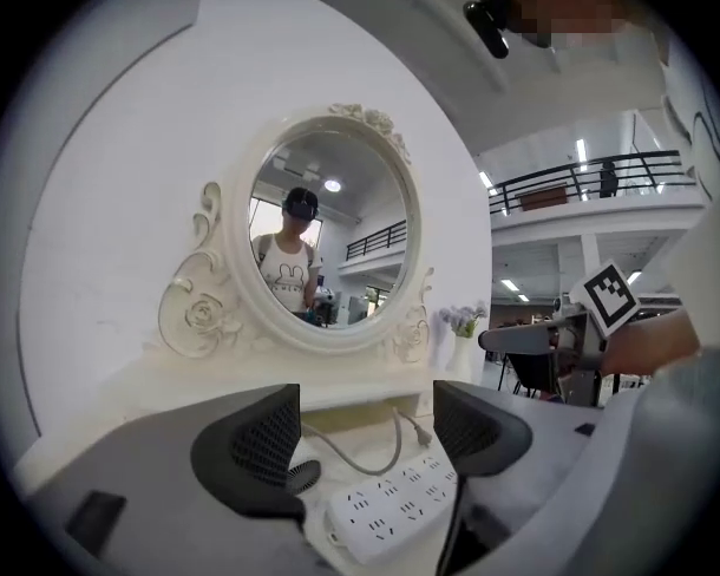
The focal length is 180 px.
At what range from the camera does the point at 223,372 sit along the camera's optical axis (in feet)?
0.86

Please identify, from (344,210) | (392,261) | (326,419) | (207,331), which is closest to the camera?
(207,331)

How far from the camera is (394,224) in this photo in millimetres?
547

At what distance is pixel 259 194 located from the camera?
32.6cm

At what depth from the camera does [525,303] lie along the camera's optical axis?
4.04m

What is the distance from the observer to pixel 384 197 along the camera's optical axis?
529 mm

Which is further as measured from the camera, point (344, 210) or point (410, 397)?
point (344, 210)

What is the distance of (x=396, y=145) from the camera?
1.596 feet

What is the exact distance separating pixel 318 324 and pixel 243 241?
0.744ft

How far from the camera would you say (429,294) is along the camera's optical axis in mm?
571

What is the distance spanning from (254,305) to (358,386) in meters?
0.25

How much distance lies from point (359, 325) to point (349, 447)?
268 millimetres

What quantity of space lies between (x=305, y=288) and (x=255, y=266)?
0.380 ft

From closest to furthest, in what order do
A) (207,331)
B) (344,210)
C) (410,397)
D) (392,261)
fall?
(207,331)
(410,397)
(344,210)
(392,261)

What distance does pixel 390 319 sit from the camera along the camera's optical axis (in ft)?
1.51

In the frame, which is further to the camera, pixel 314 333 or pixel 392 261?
pixel 392 261

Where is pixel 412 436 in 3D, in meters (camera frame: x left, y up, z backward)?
(-0.106, -0.310, -0.294)

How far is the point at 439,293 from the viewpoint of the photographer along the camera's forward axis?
626mm

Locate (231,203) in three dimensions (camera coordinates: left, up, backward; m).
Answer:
(0.233, 0.153, -0.269)

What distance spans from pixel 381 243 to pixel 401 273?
0.361 feet

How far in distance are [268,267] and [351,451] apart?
37.9 cm

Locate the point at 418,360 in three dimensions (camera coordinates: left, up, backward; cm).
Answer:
(-18.7, -23.5, -52.9)

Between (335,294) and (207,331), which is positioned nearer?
(207,331)
